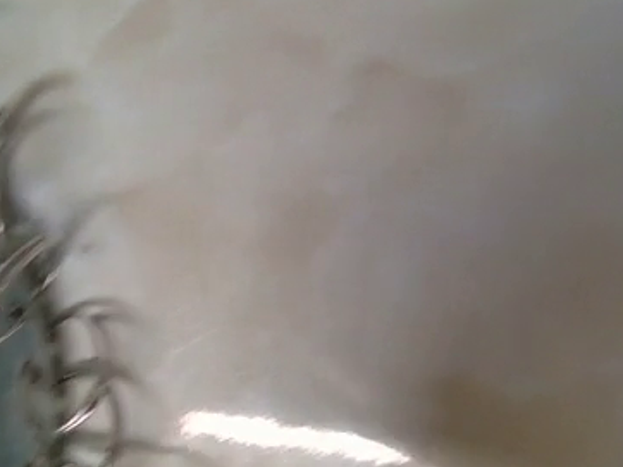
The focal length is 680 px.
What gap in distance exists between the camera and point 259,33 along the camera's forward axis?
109mm

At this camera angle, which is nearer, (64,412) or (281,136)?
(281,136)

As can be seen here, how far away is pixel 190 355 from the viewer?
123mm

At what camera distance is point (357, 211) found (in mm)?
106

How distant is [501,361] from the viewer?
0.10 m

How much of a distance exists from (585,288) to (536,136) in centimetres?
2.3

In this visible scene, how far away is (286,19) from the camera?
10.7cm

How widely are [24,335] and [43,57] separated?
0.175 feet

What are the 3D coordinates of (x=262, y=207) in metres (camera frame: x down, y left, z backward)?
(-0.004, 0.008, -0.113)

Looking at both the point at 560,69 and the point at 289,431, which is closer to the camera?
the point at 560,69

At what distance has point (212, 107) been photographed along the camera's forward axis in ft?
0.37

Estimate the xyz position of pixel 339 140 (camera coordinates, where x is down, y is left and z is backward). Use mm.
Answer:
(-14, -5, -106)

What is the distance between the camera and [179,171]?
0.12 m

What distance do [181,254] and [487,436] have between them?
0.198 ft

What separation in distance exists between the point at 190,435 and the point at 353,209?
0.05 m

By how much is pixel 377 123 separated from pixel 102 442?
0.273 ft

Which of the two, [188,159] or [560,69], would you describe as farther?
[188,159]

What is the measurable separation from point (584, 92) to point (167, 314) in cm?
7.9

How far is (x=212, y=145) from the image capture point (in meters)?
0.12

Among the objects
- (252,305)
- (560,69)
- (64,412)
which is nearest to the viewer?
(560,69)

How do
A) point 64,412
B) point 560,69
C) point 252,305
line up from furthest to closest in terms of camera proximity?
point 64,412, point 252,305, point 560,69

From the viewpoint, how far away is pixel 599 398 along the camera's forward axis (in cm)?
9.5

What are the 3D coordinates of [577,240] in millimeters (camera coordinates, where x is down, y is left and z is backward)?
(1, -38, -94)
